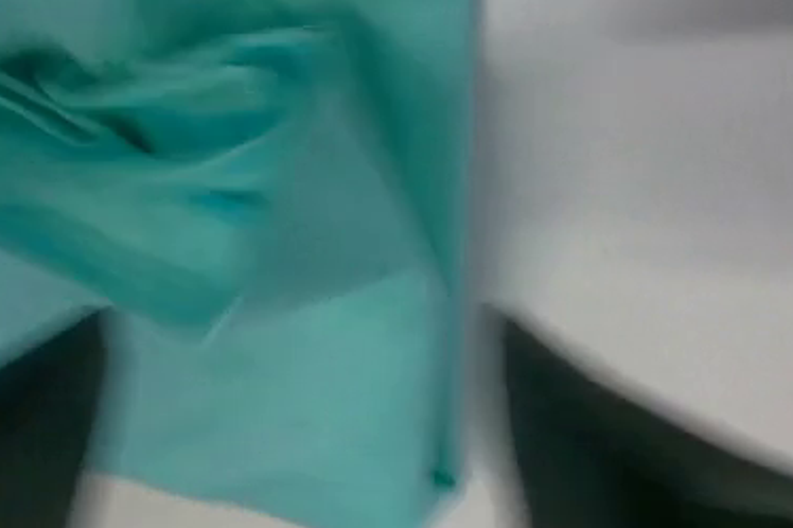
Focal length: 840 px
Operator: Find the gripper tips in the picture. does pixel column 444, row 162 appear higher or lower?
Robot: higher
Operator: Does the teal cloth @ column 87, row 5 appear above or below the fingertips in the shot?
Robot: above
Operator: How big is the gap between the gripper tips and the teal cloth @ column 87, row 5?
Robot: about 0.11 metres
